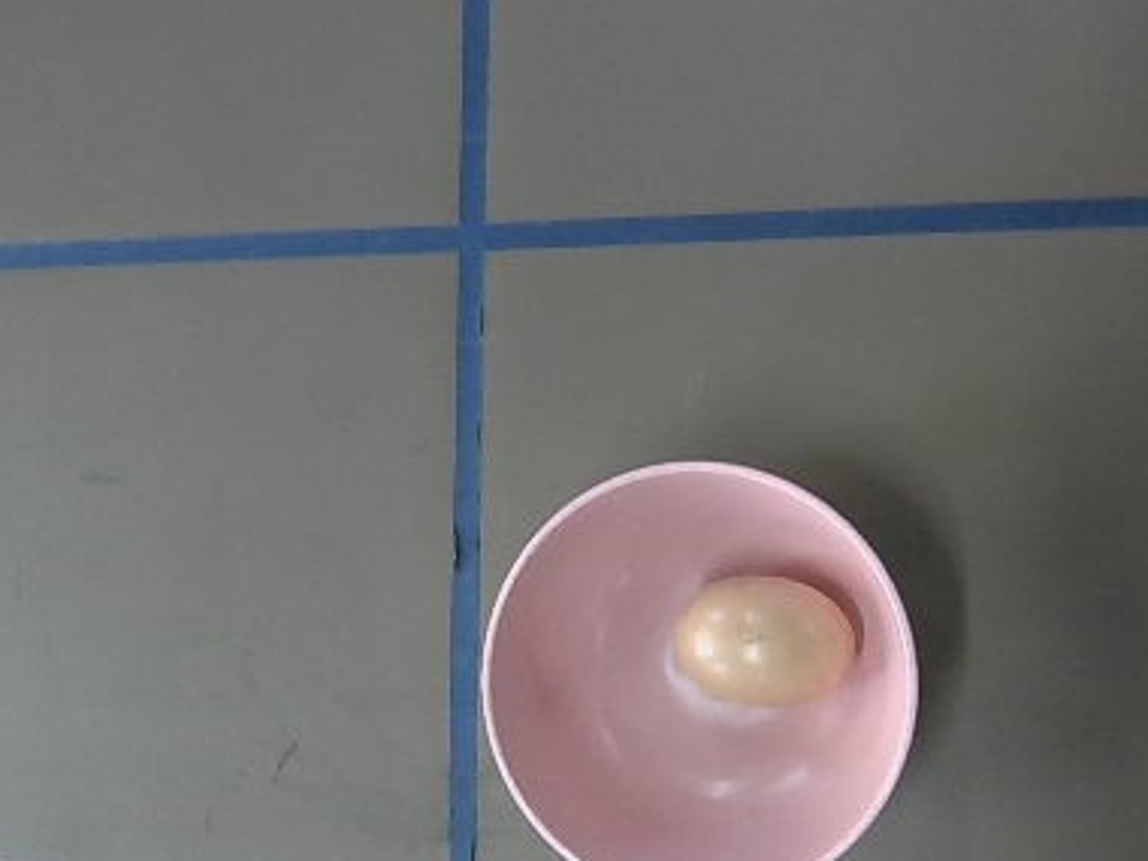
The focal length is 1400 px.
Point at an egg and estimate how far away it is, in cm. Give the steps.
Location: (762, 641)
Edges: (675, 640), (853, 640)
Size in pixels = 853 - 675 = 178 px
Actual size ~ 5.7 cm
Distance = focal length * actual size / size in pixels = 1400 * 5.7 / 178 = 44.8 cm
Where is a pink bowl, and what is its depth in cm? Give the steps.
Location: (681, 796)
Edges: (484, 684), (913, 684)
Size in pixels = 913 - 484 = 429 px
Actual size ~ 13.3 cm
Distance = focal length * actual size / size in pixels = 1400 * 13.3 / 429 = 43.4 cm
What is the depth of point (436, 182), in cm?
50.2
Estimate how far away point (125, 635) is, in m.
0.528
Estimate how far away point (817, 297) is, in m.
0.474
